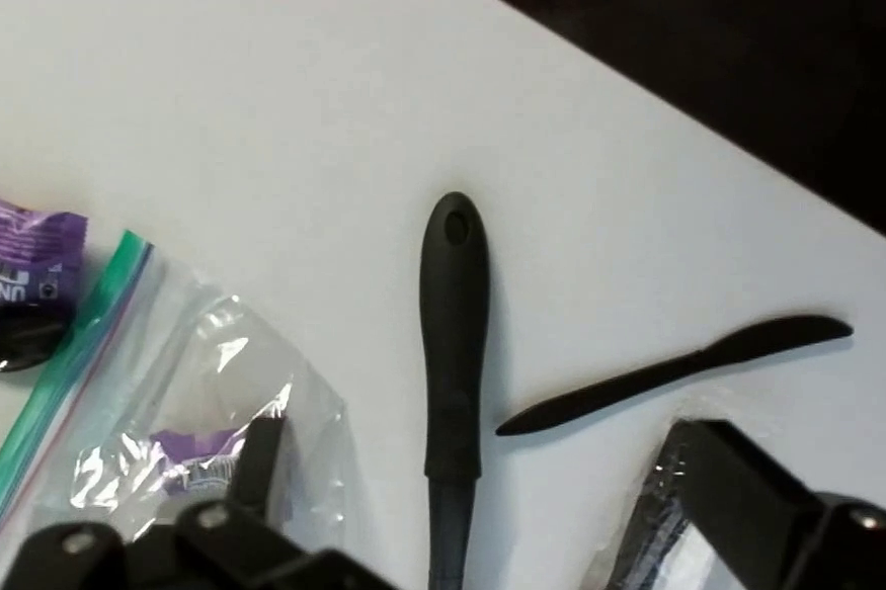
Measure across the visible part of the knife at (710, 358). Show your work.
Physical size ≈ 14.9 cm
Endpoints: (506, 421), (837, 319)
Size in pixels = √((837 − 506)² + (421 − 319)²) = 346 px
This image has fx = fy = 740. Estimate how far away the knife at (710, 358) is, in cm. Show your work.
Distance from the camera = focal length × physical size / size in pixels = 740 × 14.9 / 346 = 31.9 cm
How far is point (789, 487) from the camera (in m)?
0.128
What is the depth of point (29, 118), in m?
0.307
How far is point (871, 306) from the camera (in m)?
0.327
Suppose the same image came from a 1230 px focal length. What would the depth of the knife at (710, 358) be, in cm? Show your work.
Distance from the camera = focal length × physical size / size in pixels = 1230 × 14.9 / 346 = 53.0 cm
